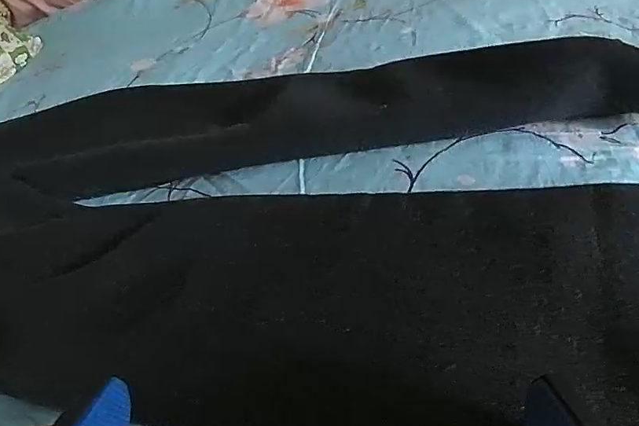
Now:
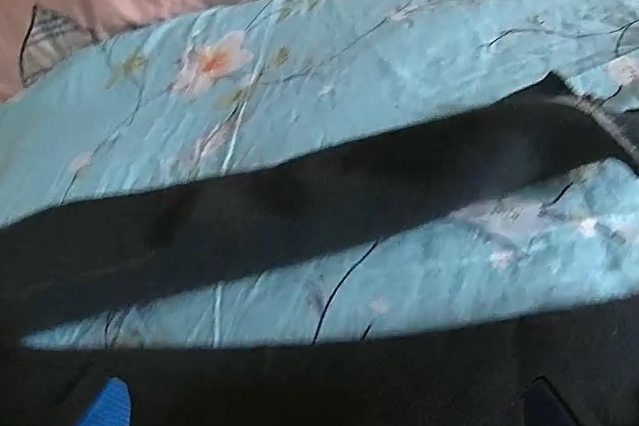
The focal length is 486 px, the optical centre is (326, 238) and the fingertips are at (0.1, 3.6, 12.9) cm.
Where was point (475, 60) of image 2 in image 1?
[544, 30]
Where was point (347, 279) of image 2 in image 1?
[433, 160]
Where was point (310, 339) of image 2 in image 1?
[404, 191]
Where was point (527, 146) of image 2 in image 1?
[599, 74]
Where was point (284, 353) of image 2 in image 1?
[381, 198]
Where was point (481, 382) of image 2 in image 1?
[564, 231]
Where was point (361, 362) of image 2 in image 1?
[456, 208]
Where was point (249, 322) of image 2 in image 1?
[337, 183]
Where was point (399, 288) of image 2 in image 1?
[482, 169]
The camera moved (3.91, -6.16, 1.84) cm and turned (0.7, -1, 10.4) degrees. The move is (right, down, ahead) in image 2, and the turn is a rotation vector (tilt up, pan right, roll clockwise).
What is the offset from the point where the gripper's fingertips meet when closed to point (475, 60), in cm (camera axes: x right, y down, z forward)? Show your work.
In image 1: (544, 30)
Lens distortion: too large to triangulate
Depth ≈ 29.3 cm
Right of the camera ≈ 9.8 cm
Down from the camera ≈ -11.6 cm
Offset = (right, down, depth) - fingertips = (9.8, -11.6, 29.3) - (0.1, 3.6, 12.9) = (9.7, -15.2, 16.4) cm
Would closing now pinch that exact spot? no
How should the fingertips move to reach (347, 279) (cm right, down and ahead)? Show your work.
In image 1: (433, 160)
Lens distortion: small
Without the rotation = (433, 160) rotated by (-0.7, 1, -10.4) degrees = (426, 147)
Shift in y = 147 - 279 = -132 px
Pixels from centre = 147 - 238 = -91 px
Depth = (focal length · move down - pixels from centre · move ahead) / shift = (486 · (-6.16) - (-91) · 1.84) / (-132) = (-2993.76 - (-167.44)) / (-132) = -2826.32 / (-132) = 21.4 cm
Right of the camera = (x - centre x) · depth / focal length = (347 - 326) · 21.4 / 486 = 0.9 cm
Down from the camera = (y - centre y) · depth / focal length = (279 - 238) · 21.4 / 486 = 1.8 cm
Offset = (right, down, depth) - fingertips = (0.9, 1.8, 21.4) - (0.1, 3.6, 12.9) = (0.8, -1.8, 8.5) cm
Would closing now pinch that exact spot? no
